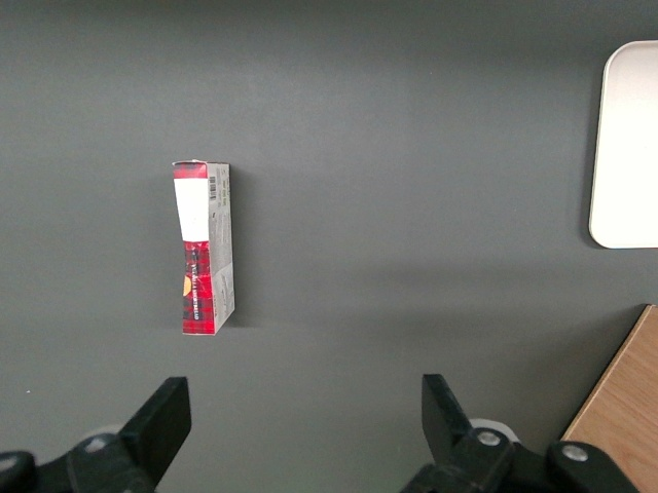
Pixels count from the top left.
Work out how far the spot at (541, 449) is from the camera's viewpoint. 64 cm
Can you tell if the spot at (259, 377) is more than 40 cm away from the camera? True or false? True
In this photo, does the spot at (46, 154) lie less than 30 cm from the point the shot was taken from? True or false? False
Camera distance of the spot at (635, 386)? 54 cm
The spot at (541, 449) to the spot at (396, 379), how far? 28 cm
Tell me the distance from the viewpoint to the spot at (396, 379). 60 cm
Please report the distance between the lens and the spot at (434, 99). 52 cm
